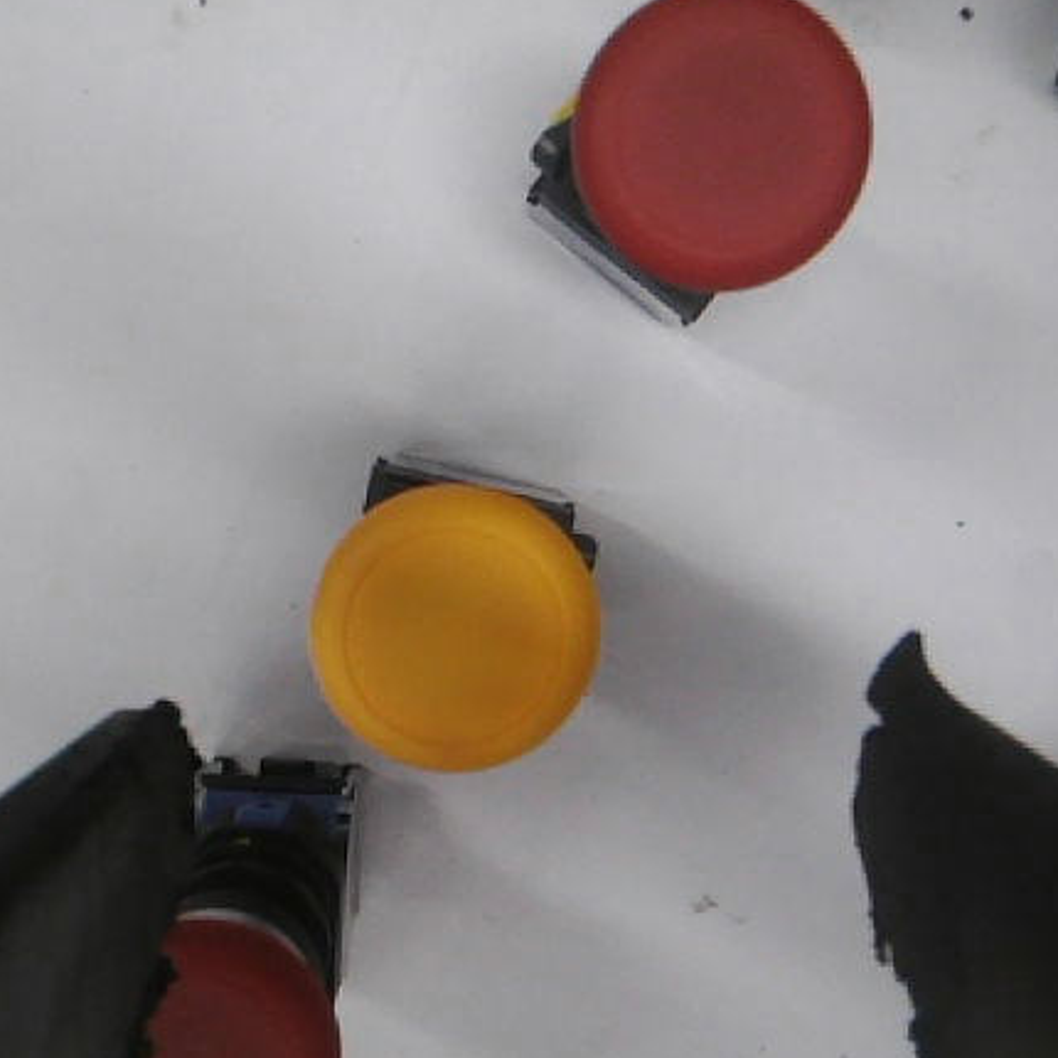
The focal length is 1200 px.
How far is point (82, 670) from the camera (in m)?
0.232
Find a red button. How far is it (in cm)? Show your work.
Position in the image: (722, 134)
Opposite edges: (572, 136), (869, 136)
Size in pixels = 869 − 572 = 297 px
True size ≈ 3.8 cm
Distance = focal length × true size / size in pixels = 1200 × 3.8 / 297 = 15.4 cm
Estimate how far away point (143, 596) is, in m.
0.232
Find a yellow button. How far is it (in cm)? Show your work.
Position in the image: (458, 601)
Opposite edges: (313, 627), (599, 627)
Size in pixels = 599 − 313 = 286 px
True size ≈ 3.8 cm
Distance = focal length × true size / size in pixels = 1200 × 3.8 / 286 = 15.9 cm
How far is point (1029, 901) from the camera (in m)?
0.090
